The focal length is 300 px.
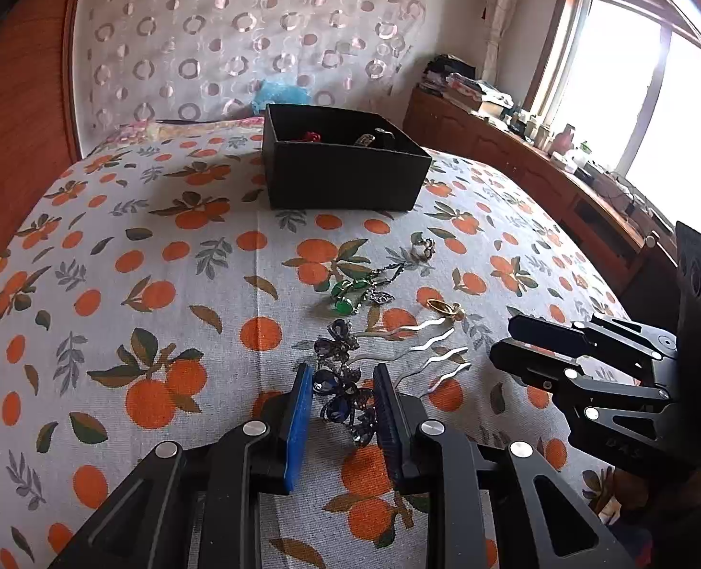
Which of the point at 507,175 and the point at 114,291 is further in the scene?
the point at 507,175

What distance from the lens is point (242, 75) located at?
148.8 centimetres

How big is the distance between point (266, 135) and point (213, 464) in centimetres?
26.0

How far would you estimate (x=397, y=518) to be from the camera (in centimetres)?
9.4

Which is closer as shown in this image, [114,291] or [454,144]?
[114,291]

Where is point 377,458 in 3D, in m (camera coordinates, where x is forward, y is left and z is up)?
(0.113, -0.012, -0.076)

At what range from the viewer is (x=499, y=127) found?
135.7 cm

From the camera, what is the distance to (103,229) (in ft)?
0.550

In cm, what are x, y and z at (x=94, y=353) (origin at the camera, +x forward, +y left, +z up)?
(10.8, 13.4, -3.4)

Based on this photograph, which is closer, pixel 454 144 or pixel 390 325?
pixel 390 325

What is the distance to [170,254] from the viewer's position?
166mm

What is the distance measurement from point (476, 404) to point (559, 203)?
1.374 m

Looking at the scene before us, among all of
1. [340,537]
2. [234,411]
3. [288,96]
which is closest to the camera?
[340,537]

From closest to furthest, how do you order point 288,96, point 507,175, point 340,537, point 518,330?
point 340,537
point 518,330
point 507,175
point 288,96

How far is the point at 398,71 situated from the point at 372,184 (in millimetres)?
2163

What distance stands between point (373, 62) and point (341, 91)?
12.72 inches

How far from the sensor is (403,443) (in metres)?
0.073

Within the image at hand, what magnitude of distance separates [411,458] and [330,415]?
5.9 cm

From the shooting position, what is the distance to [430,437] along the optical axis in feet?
0.235

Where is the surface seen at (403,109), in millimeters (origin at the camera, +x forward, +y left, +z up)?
(2000, -418, 1377)

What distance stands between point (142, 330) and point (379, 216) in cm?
19.7

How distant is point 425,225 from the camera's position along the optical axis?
9.95 inches

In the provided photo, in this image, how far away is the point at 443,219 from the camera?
27.1 centimetres
